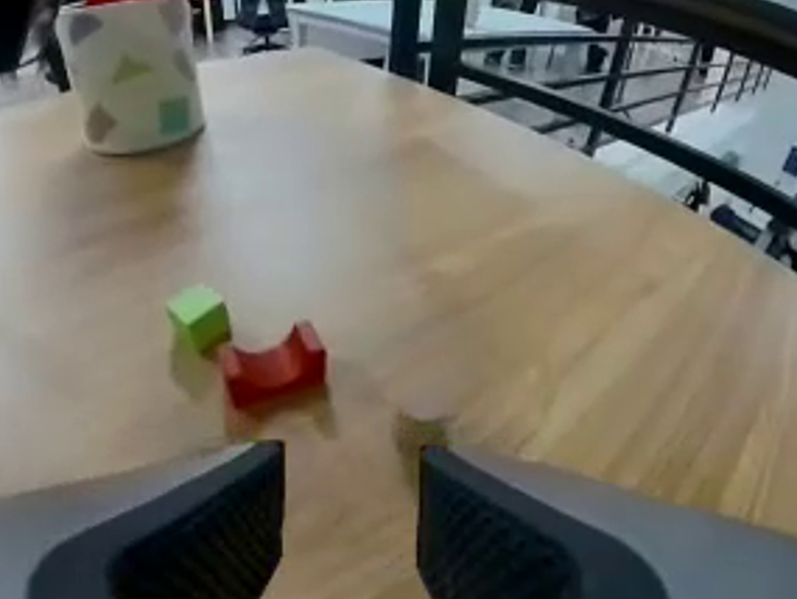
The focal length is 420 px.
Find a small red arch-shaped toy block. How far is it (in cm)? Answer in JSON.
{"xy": [275, 365], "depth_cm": 25.3}
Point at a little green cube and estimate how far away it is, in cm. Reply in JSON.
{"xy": [199, 320], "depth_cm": 26.3}
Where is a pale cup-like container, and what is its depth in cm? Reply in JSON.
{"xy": [135, 74], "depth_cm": 46.8}
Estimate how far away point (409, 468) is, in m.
0.21
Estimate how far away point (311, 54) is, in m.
0.97
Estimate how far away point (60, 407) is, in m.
0.23
